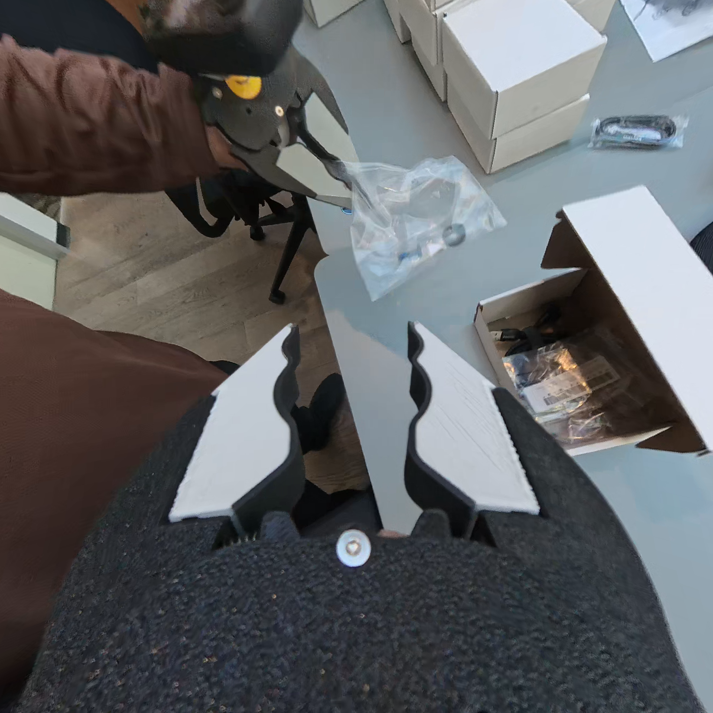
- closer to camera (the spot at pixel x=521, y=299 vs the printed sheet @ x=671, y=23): the spot at pixel x=521, y=299
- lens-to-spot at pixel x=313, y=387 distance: 1.19 m
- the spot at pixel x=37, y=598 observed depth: 0.15 m
